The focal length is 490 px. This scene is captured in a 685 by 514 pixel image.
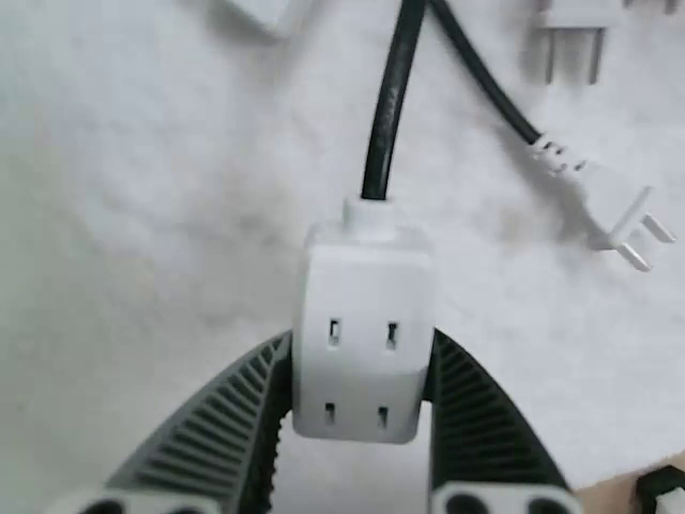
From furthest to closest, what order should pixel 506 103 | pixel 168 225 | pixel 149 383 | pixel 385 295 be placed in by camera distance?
pixel 149 383 → pixel 168 225 → pixel 506 103 → pixel 385 295

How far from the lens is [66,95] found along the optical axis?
150 mm

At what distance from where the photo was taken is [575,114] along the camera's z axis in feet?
0.458

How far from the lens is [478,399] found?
9.4 cm

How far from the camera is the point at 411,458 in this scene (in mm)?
189

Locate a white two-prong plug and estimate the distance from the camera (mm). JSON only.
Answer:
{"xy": [614, 218], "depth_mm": 149}

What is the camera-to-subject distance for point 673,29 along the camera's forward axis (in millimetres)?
131

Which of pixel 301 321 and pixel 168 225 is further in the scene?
pixel 168 225

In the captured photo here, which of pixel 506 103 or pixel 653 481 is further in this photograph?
pixel 653 481

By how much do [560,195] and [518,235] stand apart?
1.7cm

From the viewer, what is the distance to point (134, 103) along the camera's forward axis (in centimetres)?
14.9

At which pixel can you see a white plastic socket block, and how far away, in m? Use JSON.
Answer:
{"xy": [363, 278], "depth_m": 0.097}

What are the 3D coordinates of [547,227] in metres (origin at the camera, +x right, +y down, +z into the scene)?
(0.067, -0.007, 0.152)

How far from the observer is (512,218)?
15.2 cm

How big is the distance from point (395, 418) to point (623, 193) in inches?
3.96

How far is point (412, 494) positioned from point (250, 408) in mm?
130

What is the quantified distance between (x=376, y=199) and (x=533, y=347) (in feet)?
0.329

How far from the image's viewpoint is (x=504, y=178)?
0.147 meters

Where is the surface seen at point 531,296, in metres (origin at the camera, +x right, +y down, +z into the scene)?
(0.066, 0.015, 0.161)
